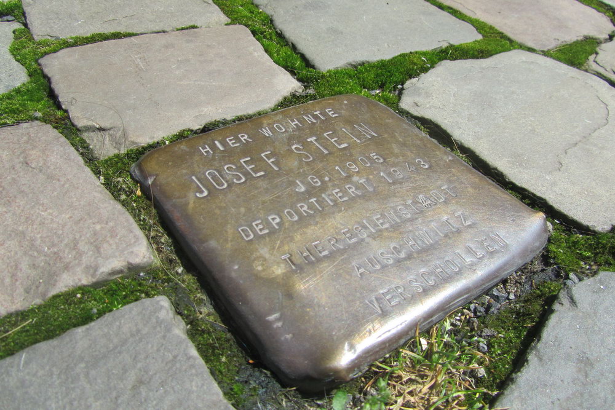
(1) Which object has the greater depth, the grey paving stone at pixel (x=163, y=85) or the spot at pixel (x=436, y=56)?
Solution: the spot at pixel (x=436, y=56)
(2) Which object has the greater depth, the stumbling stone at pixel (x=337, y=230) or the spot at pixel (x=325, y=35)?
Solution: the spot at pixel (x=325, y=35)
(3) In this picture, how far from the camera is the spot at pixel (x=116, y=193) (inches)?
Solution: approx. 9.3 in
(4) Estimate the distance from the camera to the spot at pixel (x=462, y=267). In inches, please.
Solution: approx. 8.5 in
